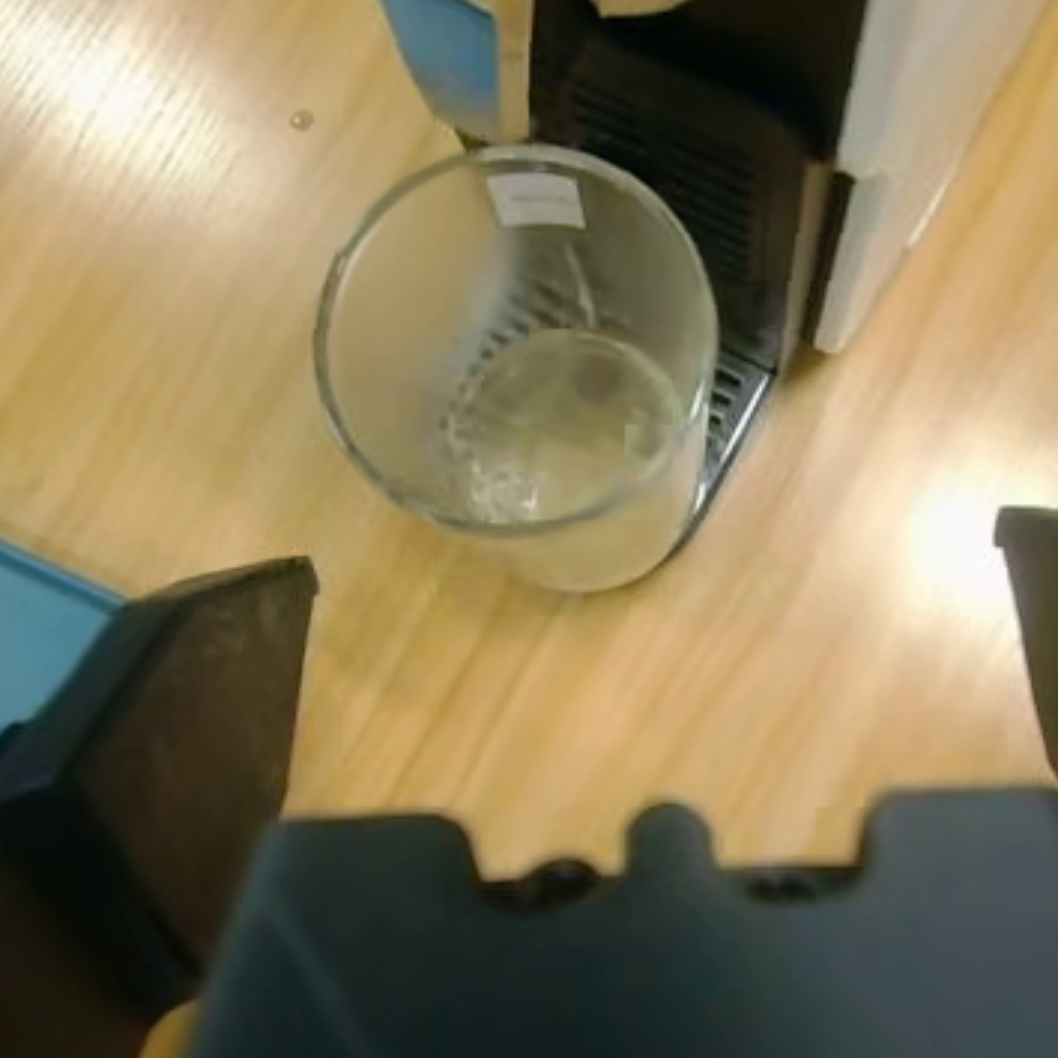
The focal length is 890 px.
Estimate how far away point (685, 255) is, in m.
0.16
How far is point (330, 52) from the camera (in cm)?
29.0
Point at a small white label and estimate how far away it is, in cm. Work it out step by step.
Position in the image: (536, 195)
Opposite edges: (494, 201), (581, 201)
Apparent span = 581 − 494 = 87 px
Actual span ≈ 1.7 cm
Depth = focal length × actual span / apparent span = 890 × 1.7 / 87 = 17.4 cm
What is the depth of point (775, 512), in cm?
26.1
